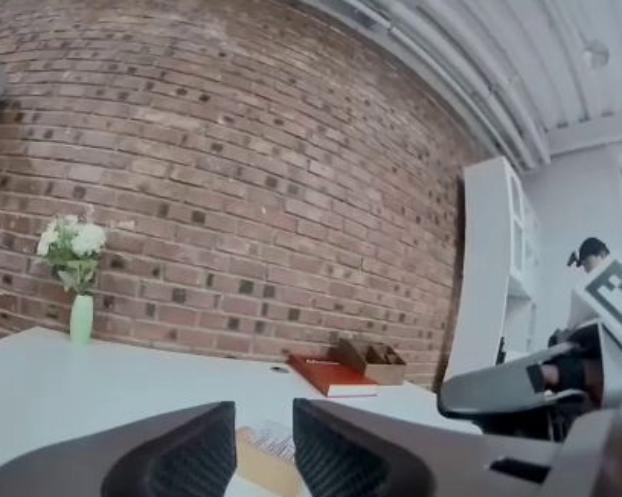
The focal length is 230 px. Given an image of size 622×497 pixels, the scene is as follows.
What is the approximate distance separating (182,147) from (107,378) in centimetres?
65.0

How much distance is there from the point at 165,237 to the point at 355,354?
66.8 cm

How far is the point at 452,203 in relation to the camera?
134.0 centimetres

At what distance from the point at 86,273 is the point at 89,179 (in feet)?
0.933

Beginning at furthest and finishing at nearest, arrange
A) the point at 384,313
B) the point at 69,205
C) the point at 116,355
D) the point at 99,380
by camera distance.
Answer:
the point at 384,313 > the point at 69,205 > the point at 116,355 > the point at 99,380

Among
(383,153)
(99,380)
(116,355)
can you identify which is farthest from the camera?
(383,153)

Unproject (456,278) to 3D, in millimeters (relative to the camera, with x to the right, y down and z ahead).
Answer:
(862, 145, 1285)

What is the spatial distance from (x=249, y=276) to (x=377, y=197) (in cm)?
63.7

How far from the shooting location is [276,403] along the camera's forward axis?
39.4 cm

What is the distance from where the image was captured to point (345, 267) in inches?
33.68

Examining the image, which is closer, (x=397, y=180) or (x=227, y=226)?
(x=227, y=226)

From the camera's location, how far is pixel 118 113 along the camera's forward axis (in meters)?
0.528

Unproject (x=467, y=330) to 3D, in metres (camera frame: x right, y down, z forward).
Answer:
(0.834, 0.387, 1.077)

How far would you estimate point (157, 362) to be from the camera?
0.427m

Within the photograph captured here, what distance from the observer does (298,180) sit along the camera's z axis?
801mm

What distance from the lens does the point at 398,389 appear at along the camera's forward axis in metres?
0.628

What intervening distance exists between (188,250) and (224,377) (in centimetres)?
36.1

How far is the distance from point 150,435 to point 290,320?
689mm

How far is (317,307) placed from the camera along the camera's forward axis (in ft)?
2.549

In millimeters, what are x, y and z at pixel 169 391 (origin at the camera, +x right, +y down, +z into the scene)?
(-256, 258, 318)

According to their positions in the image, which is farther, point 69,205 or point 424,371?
point 424,371

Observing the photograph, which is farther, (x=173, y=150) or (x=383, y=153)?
(x=383, y=153)

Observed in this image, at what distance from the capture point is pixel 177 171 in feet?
1.979
